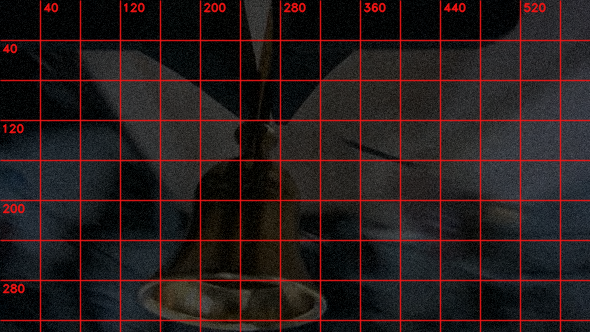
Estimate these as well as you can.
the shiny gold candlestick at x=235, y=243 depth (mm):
66
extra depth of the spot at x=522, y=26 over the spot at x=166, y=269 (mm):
290
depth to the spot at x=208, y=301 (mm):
88
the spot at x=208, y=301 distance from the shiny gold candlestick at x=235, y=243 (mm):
34
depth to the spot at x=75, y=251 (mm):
698
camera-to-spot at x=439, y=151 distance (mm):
545
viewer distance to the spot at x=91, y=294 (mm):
727
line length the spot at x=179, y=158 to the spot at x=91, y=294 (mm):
475
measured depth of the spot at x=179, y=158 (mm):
547
